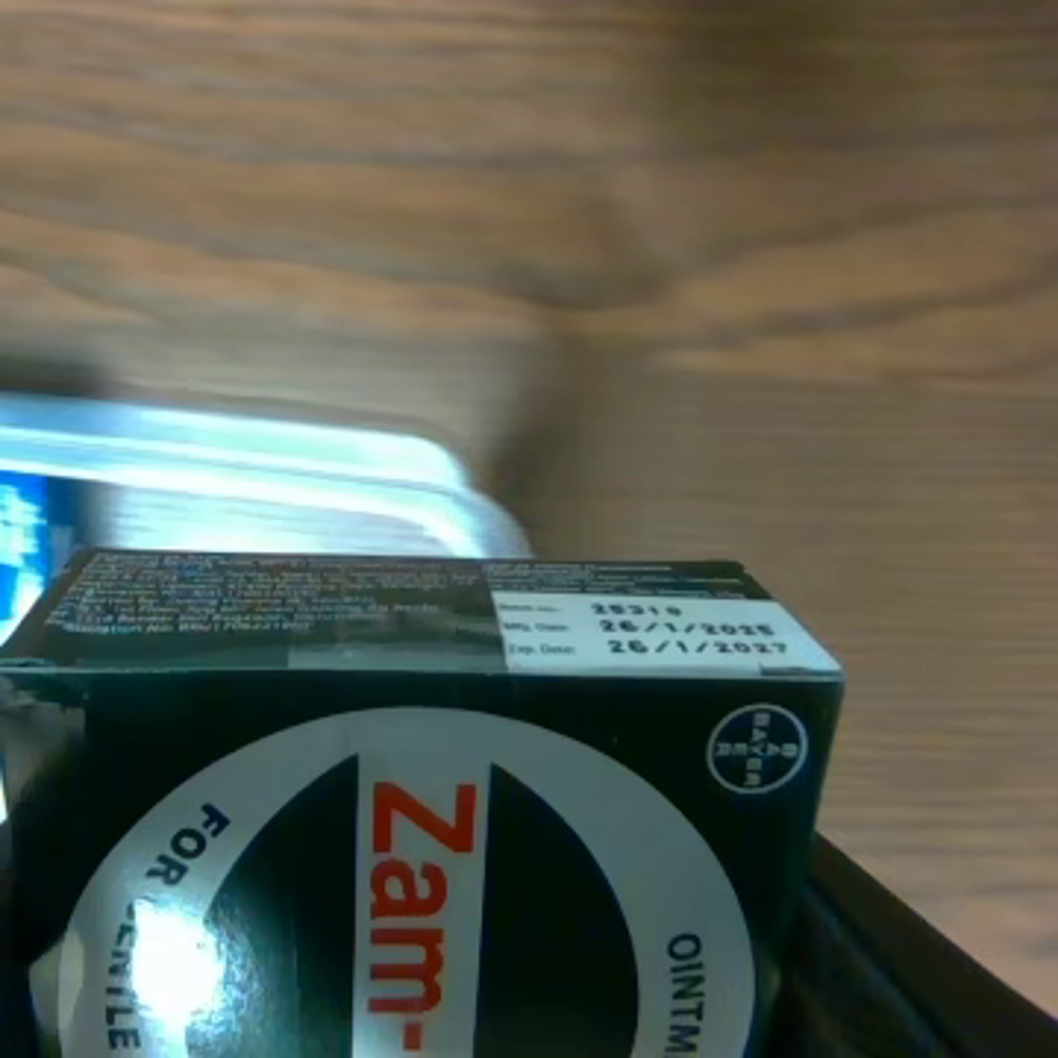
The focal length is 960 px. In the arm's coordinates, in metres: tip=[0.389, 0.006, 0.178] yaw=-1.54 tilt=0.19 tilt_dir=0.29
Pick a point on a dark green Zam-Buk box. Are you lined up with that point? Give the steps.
Dark green Zam-Buk box: pixel (412, 789)
Where the gripper would land: (412, 875)
Error right in the image ≈ 0.002 m
Error up in the image ≈ 0.021 m
Image right, in the arm's axes = (cos(yaw), sin(yaw)) = (cos(-1.54), sin(-1.54)) = (0.031, -1.000)
Image up, in the arm's axes = (-sin(yaw), cos(yaw)) = (1.000, 0.031)
Move = error right × image right + error up × image up = 0.002 × (0.031, -1.000) + 0.021 × (1.000, 0.031) = (0.021, -0.001) m
Target = tip + move = (0.389, 0.006) + (0.021, -0.001) = (0.410, 0.005) m
Length of the move = √(0.021² + (-0.001)²) = 0.021 m
Lined up (within 0.02 m)? 0.021 ≥ 0.02, so no
